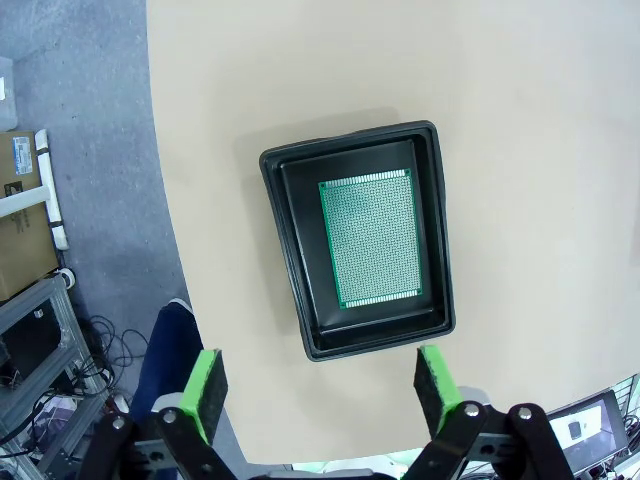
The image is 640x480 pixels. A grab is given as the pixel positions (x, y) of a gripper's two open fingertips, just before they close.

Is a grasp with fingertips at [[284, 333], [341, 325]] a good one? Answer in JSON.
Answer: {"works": false, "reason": "off_balance"}

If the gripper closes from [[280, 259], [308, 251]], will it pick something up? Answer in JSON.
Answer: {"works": true}

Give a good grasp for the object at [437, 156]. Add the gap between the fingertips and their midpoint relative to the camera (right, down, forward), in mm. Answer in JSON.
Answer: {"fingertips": [[414, 234], [450, 227]], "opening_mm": 34, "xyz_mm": [98, -12, 306]}

